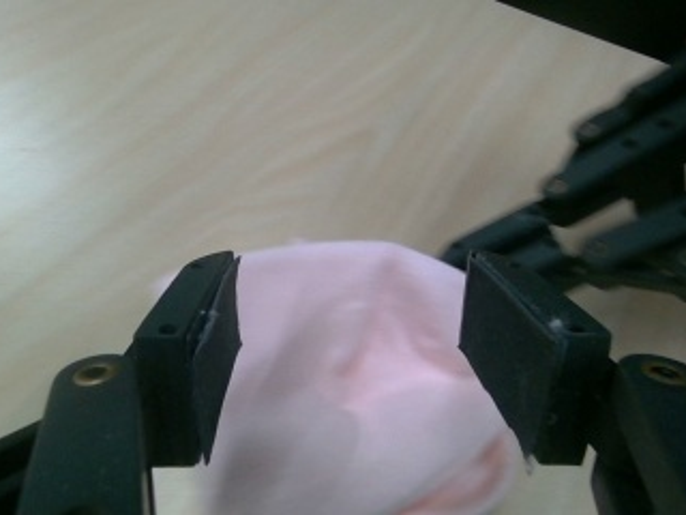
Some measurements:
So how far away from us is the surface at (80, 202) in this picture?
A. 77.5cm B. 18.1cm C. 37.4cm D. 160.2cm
B
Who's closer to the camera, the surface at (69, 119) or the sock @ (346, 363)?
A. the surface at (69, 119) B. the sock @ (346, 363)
B
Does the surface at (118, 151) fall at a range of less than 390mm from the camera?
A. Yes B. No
A
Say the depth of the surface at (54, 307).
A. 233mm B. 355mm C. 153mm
C
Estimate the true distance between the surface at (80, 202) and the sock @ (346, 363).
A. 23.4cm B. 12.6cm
B
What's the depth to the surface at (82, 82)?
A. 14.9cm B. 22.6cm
B
